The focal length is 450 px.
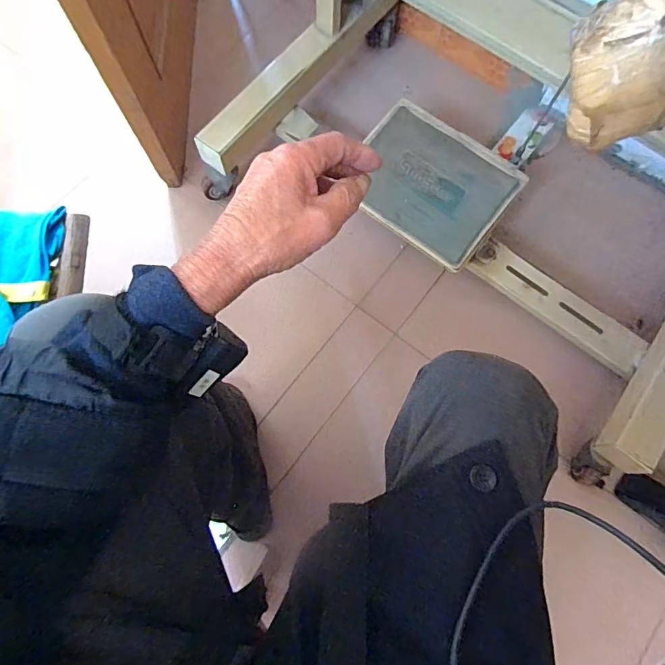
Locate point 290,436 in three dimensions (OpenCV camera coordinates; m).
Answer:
(-0.073, 0.180, 0.783)

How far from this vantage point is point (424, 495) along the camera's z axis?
349mm

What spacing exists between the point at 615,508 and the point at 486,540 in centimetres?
51.2

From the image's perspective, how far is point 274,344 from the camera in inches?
32.86

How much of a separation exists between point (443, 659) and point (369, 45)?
3.648ft

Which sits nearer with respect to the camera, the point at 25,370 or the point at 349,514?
the point at 25,370

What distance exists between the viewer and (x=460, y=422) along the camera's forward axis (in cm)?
36.3

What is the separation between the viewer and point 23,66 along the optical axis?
117.4cm

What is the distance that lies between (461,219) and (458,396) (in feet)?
1.521

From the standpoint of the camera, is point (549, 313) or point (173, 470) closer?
point (173, 470)

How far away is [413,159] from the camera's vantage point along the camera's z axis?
776 mm

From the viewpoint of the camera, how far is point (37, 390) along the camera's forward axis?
0.255 m

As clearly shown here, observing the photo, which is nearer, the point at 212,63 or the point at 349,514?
the point at 349,514

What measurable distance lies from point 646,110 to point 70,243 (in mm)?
637

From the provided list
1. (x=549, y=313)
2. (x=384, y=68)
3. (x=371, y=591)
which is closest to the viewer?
(x=371, y=591)

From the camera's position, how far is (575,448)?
2.447 feet

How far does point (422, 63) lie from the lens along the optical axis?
1.014m

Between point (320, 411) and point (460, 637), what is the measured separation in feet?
1.716

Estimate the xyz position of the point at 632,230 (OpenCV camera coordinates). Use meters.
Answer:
(0.537, -0.183, 0.805)

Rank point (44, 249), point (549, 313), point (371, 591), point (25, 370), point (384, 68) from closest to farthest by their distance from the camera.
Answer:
point (25, 370)
point (371, 591)
point (44, 249)
point (549, 313)
point (384, 68)

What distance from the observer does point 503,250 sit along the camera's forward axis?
78.9cm

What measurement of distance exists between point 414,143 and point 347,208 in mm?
550

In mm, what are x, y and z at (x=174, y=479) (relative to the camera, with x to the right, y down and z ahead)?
(-124, 115, 353)
